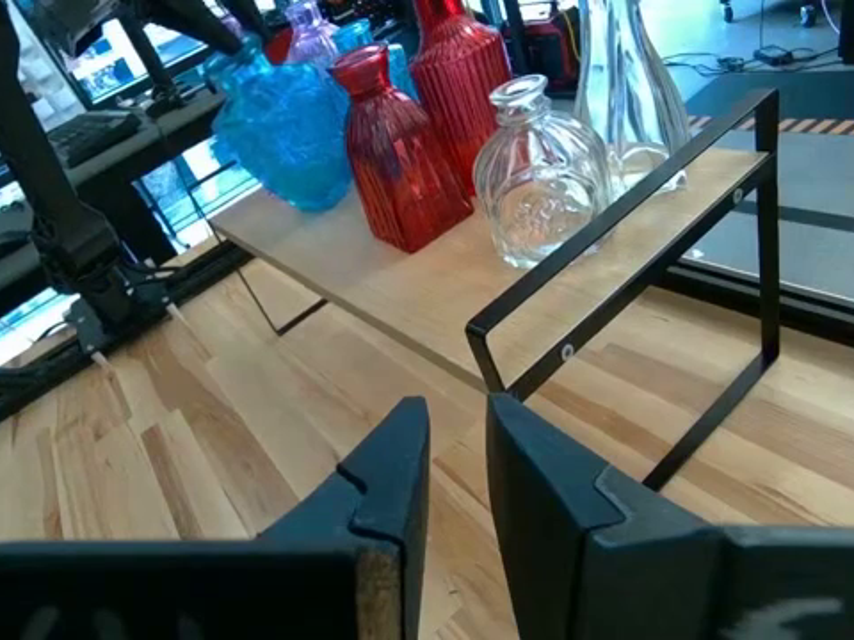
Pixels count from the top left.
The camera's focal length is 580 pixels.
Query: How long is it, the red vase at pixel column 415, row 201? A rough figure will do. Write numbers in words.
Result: One hundred thirteen millimetres.
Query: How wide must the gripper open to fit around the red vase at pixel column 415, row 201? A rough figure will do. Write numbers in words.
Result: Fifty-three millimetres.
